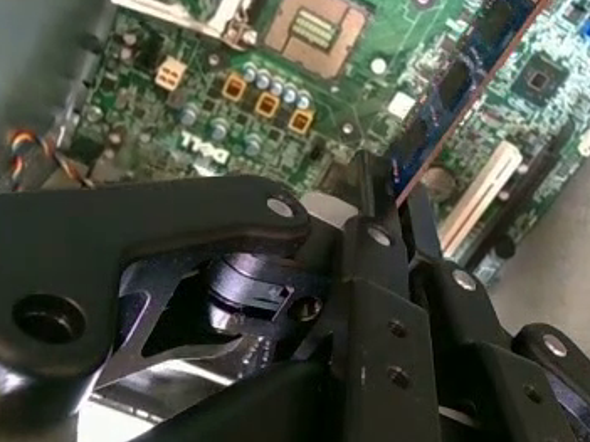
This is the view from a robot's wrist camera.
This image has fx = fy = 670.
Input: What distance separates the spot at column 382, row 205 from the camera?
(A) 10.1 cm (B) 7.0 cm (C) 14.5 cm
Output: (C) 14.5 cm
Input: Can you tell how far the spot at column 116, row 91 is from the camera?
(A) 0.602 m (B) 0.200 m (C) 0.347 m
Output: (C) 0.347 m
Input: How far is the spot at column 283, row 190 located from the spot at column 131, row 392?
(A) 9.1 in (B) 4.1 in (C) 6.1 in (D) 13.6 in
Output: (C) 6.1 in
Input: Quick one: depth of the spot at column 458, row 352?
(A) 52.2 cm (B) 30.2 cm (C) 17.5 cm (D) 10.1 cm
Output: (D) 10.1 cm
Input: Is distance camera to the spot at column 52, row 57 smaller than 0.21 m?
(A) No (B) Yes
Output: (A) No
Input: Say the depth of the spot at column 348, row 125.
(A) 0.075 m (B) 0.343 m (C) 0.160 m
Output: (B) 0.343 m
